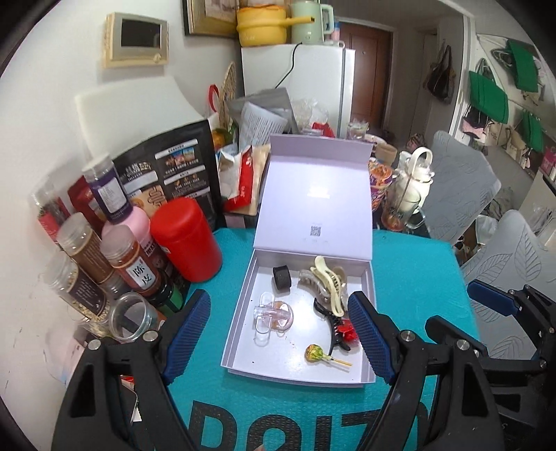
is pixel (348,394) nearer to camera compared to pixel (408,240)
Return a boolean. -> true
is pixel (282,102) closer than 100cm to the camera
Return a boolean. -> true
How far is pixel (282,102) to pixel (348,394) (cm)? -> about 67.6cm
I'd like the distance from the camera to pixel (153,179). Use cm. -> about 35.0cm
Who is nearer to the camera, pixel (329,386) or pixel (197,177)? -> pixel (329,386)
